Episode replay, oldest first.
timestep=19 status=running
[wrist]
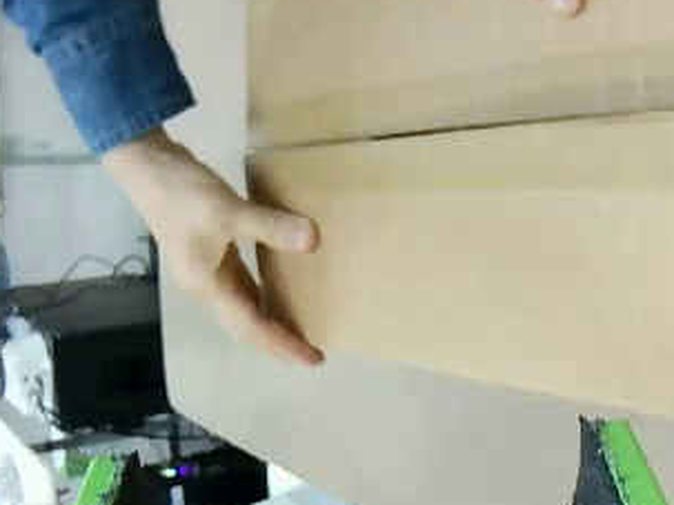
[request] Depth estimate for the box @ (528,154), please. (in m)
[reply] 0.359 m
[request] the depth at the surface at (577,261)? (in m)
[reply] 0.342 m
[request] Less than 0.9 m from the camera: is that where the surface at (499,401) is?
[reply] yes
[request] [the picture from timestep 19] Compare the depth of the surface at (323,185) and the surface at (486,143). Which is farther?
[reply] the surface at (323,185)
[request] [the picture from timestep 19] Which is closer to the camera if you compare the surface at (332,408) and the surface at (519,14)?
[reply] the surface at (519,14)
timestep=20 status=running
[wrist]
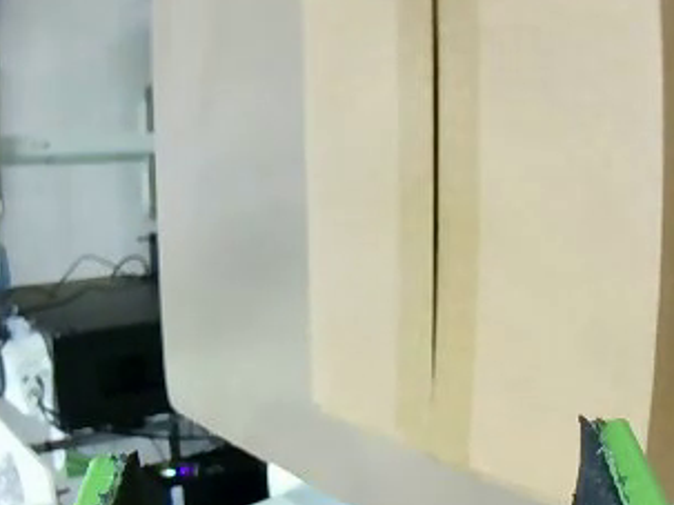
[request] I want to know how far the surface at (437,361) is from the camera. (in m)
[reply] 0.419 m
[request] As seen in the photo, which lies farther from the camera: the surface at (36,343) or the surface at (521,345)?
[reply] the surface at (36,343)
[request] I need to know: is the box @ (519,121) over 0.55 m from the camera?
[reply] no
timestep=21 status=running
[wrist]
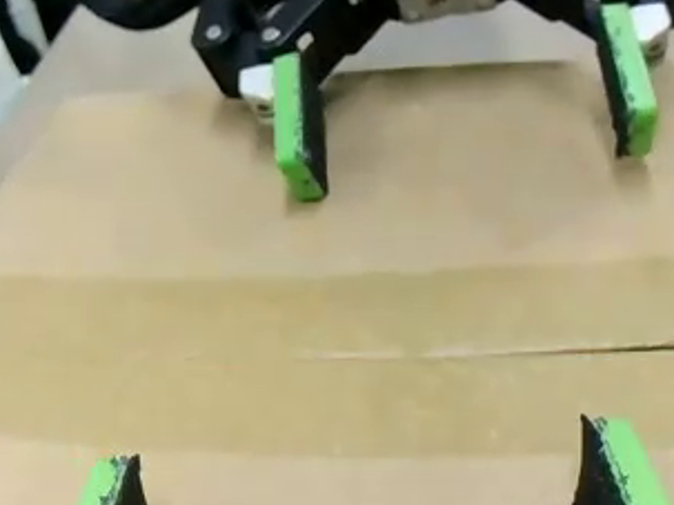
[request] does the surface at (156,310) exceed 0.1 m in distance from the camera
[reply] yes
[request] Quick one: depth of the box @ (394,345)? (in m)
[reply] 0.166 m
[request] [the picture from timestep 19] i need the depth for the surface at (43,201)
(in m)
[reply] 3.836 m
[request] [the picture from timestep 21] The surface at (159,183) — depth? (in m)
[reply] 0.224 m
